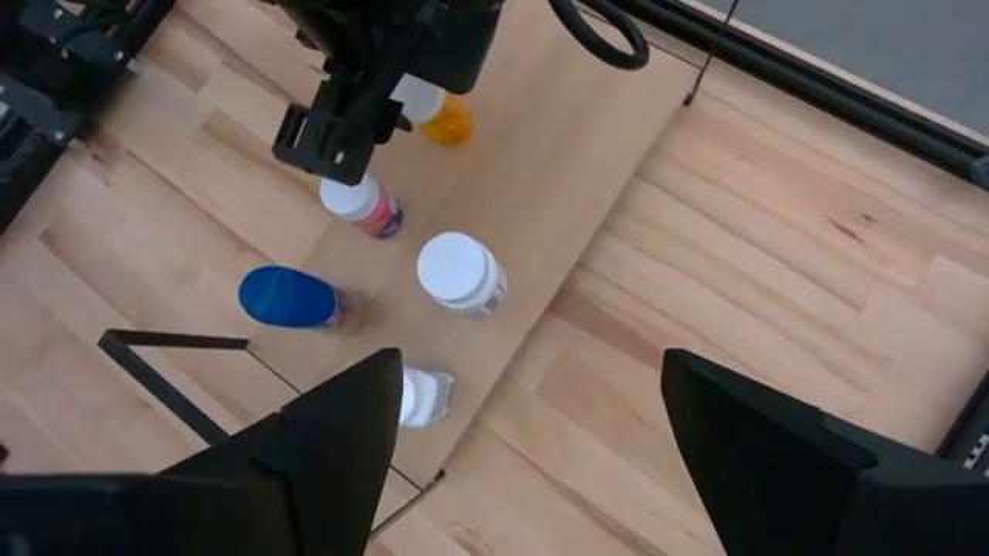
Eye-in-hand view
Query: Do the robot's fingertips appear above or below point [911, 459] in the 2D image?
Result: above
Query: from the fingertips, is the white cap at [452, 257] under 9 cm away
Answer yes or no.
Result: no
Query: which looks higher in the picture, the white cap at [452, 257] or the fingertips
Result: the white cap at [452, 257]
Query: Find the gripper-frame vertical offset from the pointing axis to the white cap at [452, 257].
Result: down by 4.0 cm
